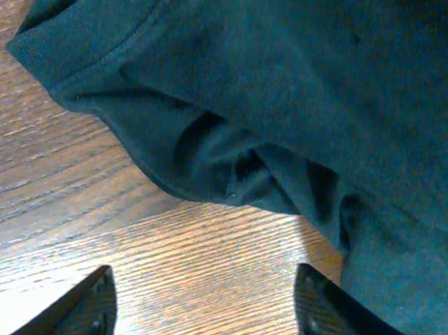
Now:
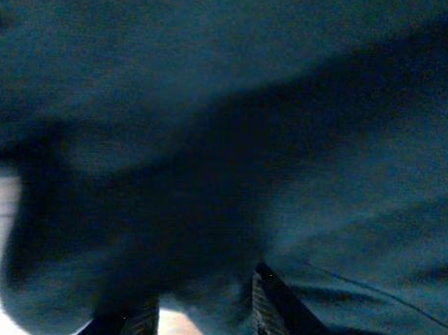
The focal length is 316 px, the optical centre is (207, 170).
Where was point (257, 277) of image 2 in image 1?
on the gripper
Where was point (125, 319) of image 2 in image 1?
on the gripper
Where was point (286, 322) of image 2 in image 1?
on the gripper
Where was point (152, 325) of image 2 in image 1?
on the gripper
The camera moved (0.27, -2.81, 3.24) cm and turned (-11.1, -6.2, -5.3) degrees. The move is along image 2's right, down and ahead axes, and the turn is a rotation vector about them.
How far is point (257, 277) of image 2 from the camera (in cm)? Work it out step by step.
Same point in image 1: it moves with the camera, so can't triangulate
Depth by eye ≈ 8.7 cm
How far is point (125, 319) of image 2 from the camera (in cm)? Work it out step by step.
Same point in image 1: it moves with the camera, so can't triangulate
Depth by eye ≈ 6.2 cm
